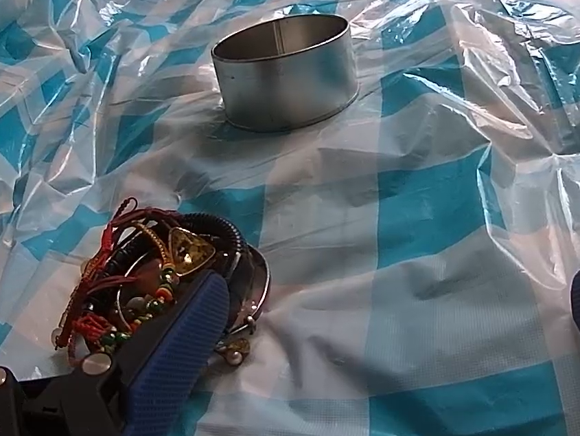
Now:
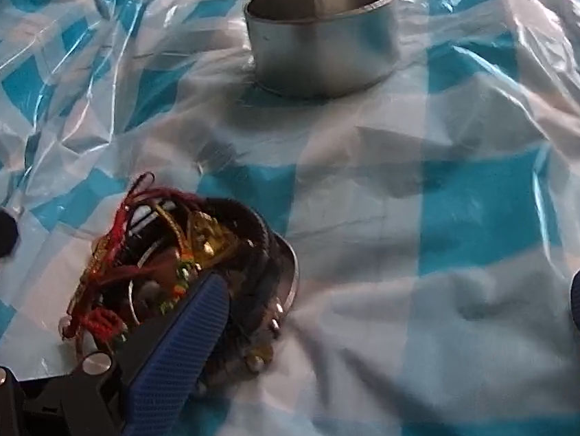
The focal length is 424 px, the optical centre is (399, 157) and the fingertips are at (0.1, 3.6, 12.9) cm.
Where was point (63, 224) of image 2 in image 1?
[53, 252]
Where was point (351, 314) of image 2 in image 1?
[318, 308]
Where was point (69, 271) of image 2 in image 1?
[60, 292]
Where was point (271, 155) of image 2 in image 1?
[242, 179]
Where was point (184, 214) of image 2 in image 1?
[165, 230]
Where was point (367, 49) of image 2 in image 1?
[326, 82]
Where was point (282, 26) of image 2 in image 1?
[246, 64]
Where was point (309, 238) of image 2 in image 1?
[279, 248]
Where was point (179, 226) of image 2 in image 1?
[161, 240]
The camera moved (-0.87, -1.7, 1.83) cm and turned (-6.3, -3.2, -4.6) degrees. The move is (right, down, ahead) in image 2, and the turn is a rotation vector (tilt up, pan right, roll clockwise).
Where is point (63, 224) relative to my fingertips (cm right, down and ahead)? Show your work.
Same point in image 1: (53, 252)
Lens distortion: significant, but it mostly cancels in the depth
Corrected for the turn = (53, 252) rotated by (6.3, 3.2, 4.6) degrees = (91, 176)
Parallax in y = 176 - 224 = -48 px
Pixels from centre = 176 - 157 = 19 px
Depth = (focal length * move down - pixels from centre * move ahead) / parallax = (424 * (-1.7) - 19 * 1.83) / (-48) = (-720.8 - 34.77) / (-48) = -755.57 / (-48) = 15.7 cm
Right of the camera: about -16.5 cm
Down from the camera: about 3.3 cm
From the fingertips = (right, down, depth) - fingertips = (-16.5, 3.3, 15.7) - (0.1, 3.6, 12.9) = (-16.6, -0.3, 2.8) cm
Between the fingers? no
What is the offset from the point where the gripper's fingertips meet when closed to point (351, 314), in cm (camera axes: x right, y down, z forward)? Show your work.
Same point in image 1: (318, 308)
Lens distortion: small
Corrected for the turn = (318, 308) rotated by (6.3, 3.2, 4.6) degrees = (335, 250)
Parallax in y = 250 - 314 = -64 px
Pixels from centre = 250 - 157 = 93 px
Depth = (focal length * move down - pixels from centre * move ahead) / parallax = (424 * (-1.7) - 93 * 1.83) / (-64) = (-720.8 - 170.19) / (-64) = -890.99 / (-64) = 13.9 cm
Right of the camera: about -1.7 cm
Down from the camera: about 5.4 cm
From the fingertips = (right, down, depth) - fingertips = (-1.7, 5.4, 13.9) - (0.1, 3.6, 12.9) = (-1.8, 1.8, 1.0) cm
Between the fingers? no
